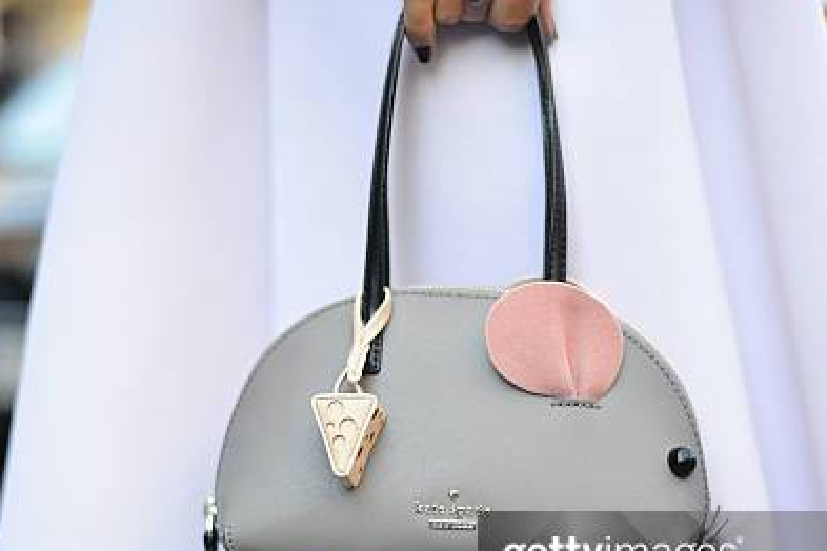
(1) Would the pink ear on bag be more than 0.6 meters from the camera in this shot? (yes/no)
Solution: Yes.
(2) How far from the black leather bag handle at (379,186) is the pink ear on bag at (554,341)?
Solution: That's roughly 0.13 meters.
(3) What is the depth value of pixel (581,217)?
Solution: Roughly 1.27 meters.
